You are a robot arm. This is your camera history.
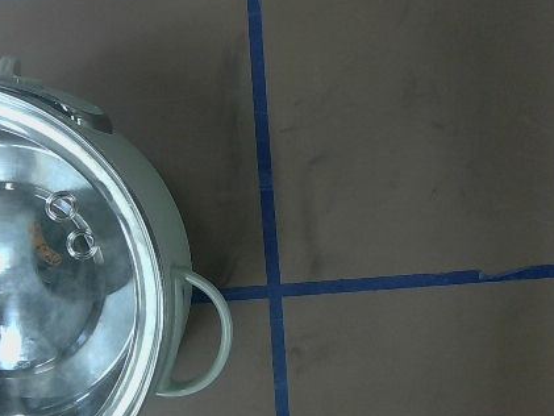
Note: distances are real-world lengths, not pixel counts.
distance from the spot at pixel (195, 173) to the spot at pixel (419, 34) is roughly 19.5 cm
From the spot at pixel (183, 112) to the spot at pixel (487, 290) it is 26.4 cm.
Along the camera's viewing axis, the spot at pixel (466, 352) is 46.8 cm out.
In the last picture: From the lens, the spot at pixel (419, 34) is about 45.7 cm away.
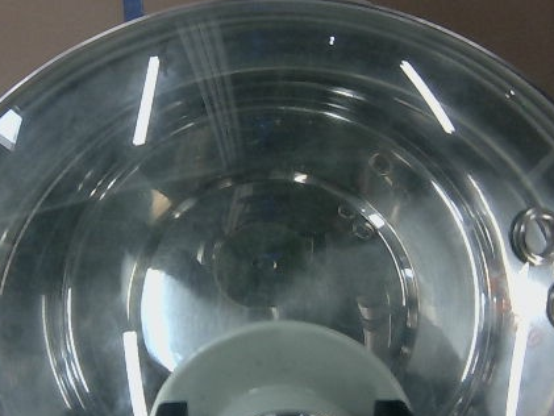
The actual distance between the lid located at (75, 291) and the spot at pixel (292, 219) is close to 10.1 cm.
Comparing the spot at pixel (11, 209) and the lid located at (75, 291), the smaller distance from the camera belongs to the spot at pixel (11, 209).
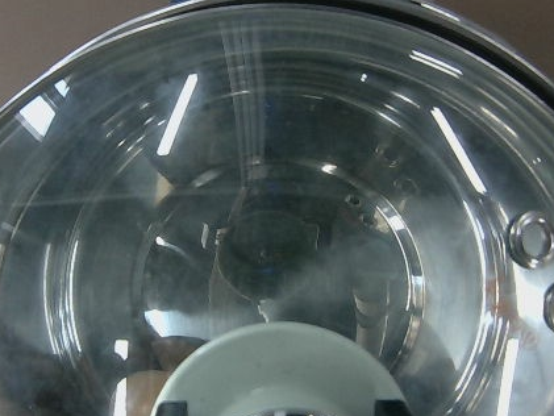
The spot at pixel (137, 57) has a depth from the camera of 18.8 cm.
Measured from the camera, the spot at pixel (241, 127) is 25.1 cm away.
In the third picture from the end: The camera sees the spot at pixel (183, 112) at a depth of 45.0 cm.
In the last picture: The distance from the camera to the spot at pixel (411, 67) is 20.2 cm.
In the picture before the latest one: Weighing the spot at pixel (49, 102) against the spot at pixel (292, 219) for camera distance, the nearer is the spot at pixel (49, 102).
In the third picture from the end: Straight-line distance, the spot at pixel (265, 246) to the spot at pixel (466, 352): 17.1 cm.
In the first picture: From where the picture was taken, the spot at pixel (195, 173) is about 45.2 cm away.
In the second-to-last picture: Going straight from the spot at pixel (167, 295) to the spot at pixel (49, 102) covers 11.8 cm.
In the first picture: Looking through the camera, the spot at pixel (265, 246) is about 45.7 cm away.
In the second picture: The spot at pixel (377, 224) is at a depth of 28.0 cm.
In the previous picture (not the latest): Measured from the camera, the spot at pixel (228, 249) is 27.8 cm away.
